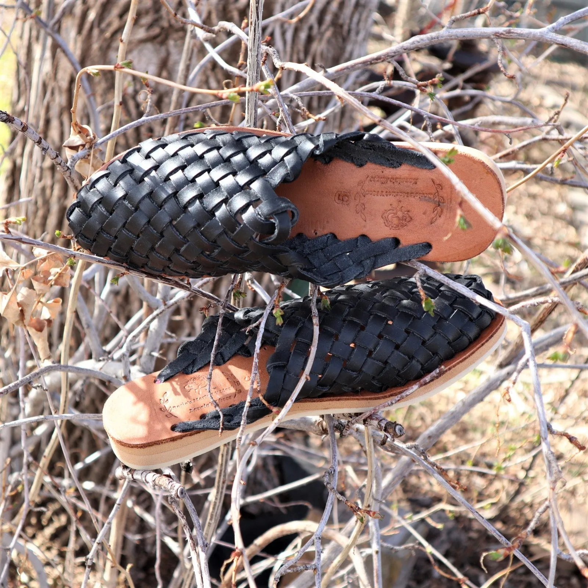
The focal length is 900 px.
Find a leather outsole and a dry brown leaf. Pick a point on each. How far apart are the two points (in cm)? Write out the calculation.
Leather outsole: pixel (229, 385), depth ≈ 57.5 cm
Dry brown leaf: pixel (79, 146), depth ≈ 52.3 cm
Gap in the image plane ≈ 16.7 cm
Depth gap = 57.5 - 52.3 = 5.2 cm
Distance = sqrt(gap in the image plane^2 + depth gap^2) = sqrt(16.7^2 + 5.2^2) = 17.5 cm
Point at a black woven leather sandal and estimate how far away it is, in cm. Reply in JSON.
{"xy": [282, 206], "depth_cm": 49.8}
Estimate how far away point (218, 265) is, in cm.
51.6
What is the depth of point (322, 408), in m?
0.563
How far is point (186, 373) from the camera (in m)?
0.580
